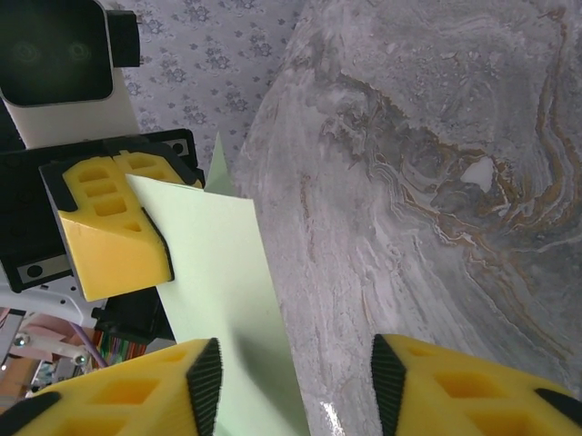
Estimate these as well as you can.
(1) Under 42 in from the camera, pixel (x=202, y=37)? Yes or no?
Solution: yes
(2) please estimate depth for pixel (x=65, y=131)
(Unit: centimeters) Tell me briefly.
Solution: The distance between the lens and pixel (x=65, y=131) is 15.7 cm.
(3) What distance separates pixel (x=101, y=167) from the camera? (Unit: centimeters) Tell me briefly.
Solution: The distance between the lens and pixel (x=101, y=167) is 14.1 cm.
